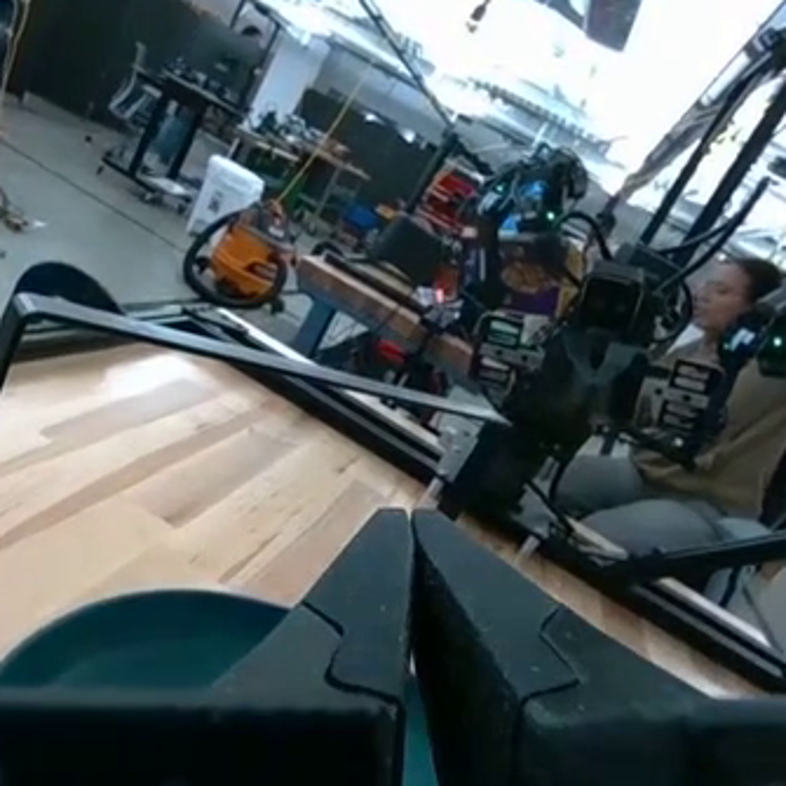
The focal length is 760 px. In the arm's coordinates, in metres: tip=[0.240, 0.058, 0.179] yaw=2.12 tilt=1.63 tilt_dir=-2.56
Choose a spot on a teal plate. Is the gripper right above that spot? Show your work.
Teal plate: pixel (163, 639)
Going straight down, the gripper lands: below the image
Gap right in the image ≈ -0.020 m
Gap up in the image ≈ 0.127 m
Image right, in the arm's axes = (cos(yaw), sin(yaw)) = (cos(2.12), sin(2.12)) = (-0.522, 0.853)
Image up, in the arm's axes = (-sin(yaw), cos(yaw)) = (-0.853, -0.522)
Move = gap right × image right + gap up × image up = -0.020 × (-0.522, 0.853) + 0.127 × (-0.853, -0.522) = (-0.098, -0.083) m
Goal = tip + move = (0.240, 0.058) + (-0.098, -0.083) = (0.142, -0.025) m
Length of the move = √((-0.098)² + (-0.083)²) = 0.128 m
Lined up (within 0.02 m)? 0.128 ≥ 0.02, so no
